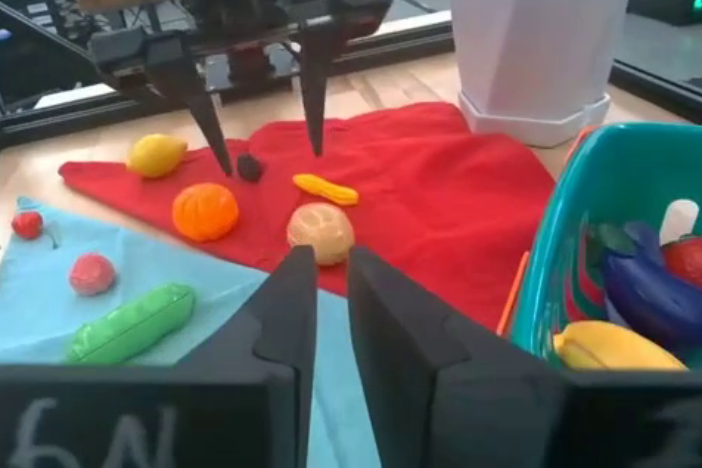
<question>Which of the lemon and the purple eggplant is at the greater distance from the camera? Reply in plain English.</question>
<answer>Of the lemon and the purple eggplant, the camera is farther from the lemon.</answer>
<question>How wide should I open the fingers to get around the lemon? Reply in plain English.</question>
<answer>In reality, the lemon is 56 mm wide.</answer>
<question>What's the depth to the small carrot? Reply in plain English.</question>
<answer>The range from the camera to the small carrot is 405 mm.</answer>
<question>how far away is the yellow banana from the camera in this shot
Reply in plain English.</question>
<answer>Seen from the camera, the yellow banana lies at a depth of 221 mm.</answer>
